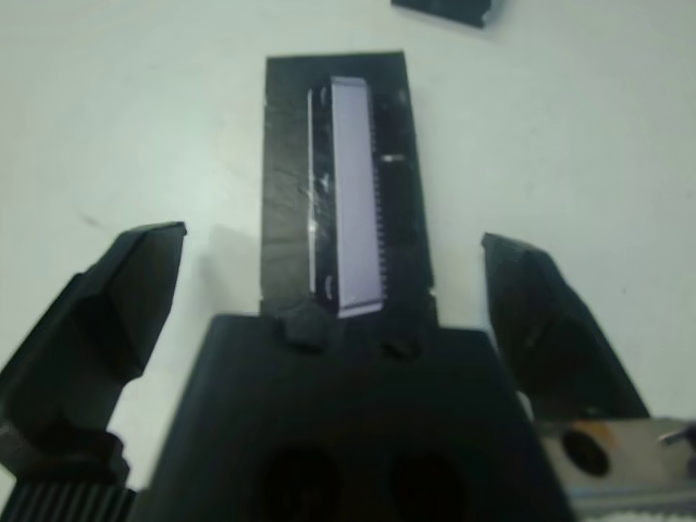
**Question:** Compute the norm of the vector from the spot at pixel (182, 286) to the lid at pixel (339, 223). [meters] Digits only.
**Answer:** 0.069

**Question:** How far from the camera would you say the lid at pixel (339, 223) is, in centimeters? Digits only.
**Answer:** 10.5

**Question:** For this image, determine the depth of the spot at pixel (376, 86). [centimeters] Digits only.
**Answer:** 12.2

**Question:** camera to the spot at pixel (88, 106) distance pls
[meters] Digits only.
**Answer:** 0.152

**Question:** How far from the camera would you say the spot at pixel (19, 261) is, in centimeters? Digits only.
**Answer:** 13.1

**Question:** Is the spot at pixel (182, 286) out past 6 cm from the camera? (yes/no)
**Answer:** yes

